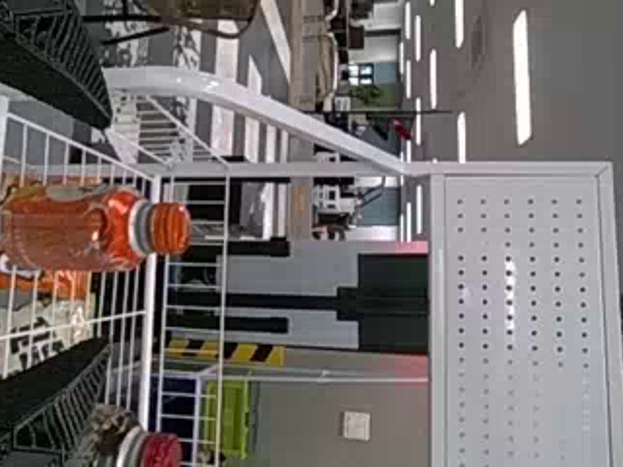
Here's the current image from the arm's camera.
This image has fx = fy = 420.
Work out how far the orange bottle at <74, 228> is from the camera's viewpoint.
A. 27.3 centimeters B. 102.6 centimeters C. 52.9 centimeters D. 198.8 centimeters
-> A.
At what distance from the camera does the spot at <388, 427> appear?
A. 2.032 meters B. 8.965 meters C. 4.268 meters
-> A.
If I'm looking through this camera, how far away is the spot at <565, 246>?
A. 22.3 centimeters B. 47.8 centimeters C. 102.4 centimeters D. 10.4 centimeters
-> B.
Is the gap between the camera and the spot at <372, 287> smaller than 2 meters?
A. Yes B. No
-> A.
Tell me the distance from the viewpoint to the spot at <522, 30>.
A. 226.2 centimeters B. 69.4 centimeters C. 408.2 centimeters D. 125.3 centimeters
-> C.
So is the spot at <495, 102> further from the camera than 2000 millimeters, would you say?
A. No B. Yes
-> B.
